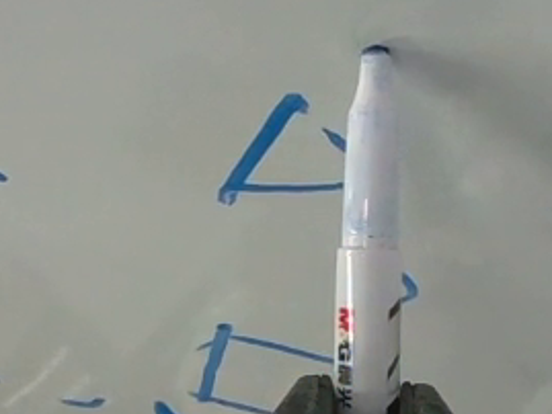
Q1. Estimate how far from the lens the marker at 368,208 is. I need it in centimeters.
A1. About 13.2 centimeters.

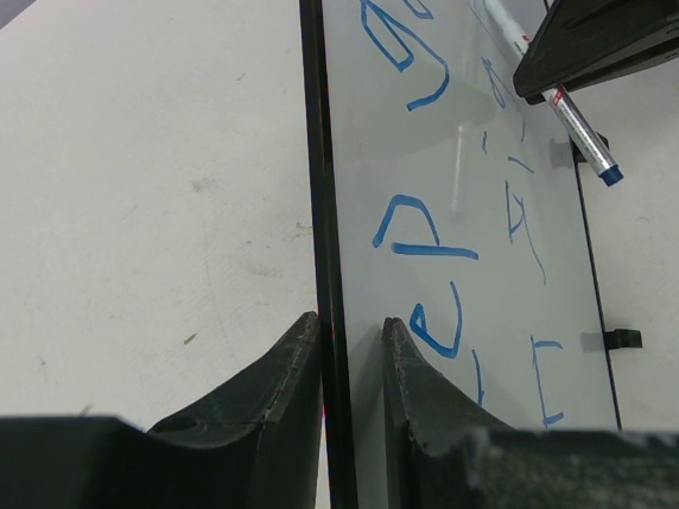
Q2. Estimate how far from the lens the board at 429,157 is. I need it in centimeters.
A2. About 19.8 centimeters.

